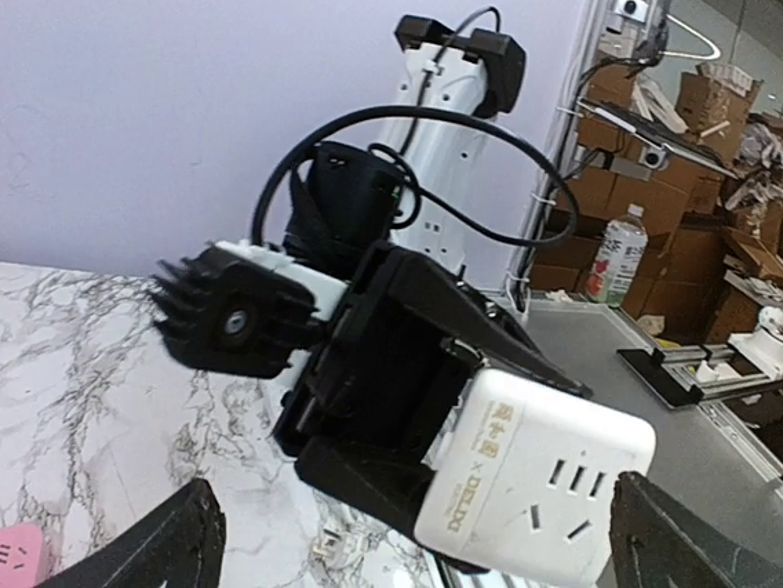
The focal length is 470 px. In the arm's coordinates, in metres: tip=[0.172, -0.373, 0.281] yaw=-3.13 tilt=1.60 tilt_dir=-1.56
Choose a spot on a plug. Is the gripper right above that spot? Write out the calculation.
Plug: pixel (541, 478)
Going straight down, the gripper lands: below the picture
Gap right in the picture ≈ 0.037 m
Gap up in the picture ≈ 0.020 m
Picture right, in the arm's axes = (cos(yaw), sin(yaw)) = (cos(-3.13), sin(-3.13)) = (-1.000, -0.012)
Picture up, in the arm's axes = (-sin(yaw), cos(yaw)) = (0.012, -1.000)
Move = gap right × picture right + gap up × picture up = 0.037 × (-1.000, -0.012) + 0.020 × (0.012, -1.000) = (-0.037, -0.020) m
New position = tip + move = (0.172, -0.373) + (-0.037, -0.020) = (0.135, -0.393) m
Distance to move = √((-0.037)² + (-0.020)²) = 0.042 m
Lined up (within 0.02 m)? 0.042 ≥ 0.02, so no
